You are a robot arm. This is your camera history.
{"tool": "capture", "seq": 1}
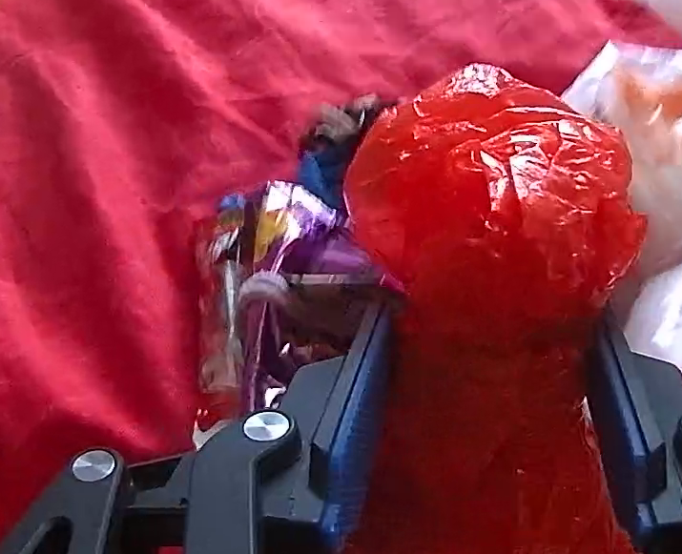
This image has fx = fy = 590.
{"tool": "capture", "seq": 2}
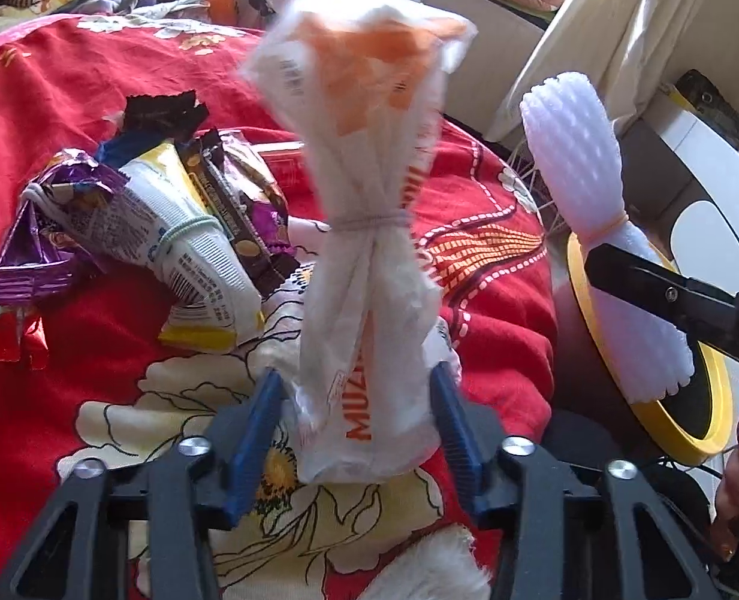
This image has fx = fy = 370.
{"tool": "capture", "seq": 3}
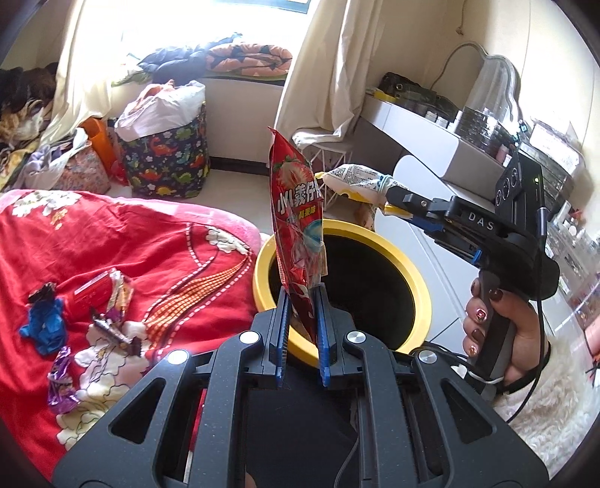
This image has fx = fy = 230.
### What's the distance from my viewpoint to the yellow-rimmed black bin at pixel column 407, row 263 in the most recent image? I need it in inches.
Approx. 14.8 inches.

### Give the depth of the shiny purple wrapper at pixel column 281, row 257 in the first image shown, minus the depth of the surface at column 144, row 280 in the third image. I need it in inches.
-3.9 inches.

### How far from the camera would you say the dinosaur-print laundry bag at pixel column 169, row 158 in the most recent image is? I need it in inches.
Approx. 38.3 inches.

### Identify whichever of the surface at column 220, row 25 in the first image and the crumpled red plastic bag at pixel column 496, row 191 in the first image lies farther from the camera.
The surface at column 220, row 25 in the first image.

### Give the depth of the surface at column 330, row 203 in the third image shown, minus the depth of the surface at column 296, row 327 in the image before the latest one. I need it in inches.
51.0 inches.

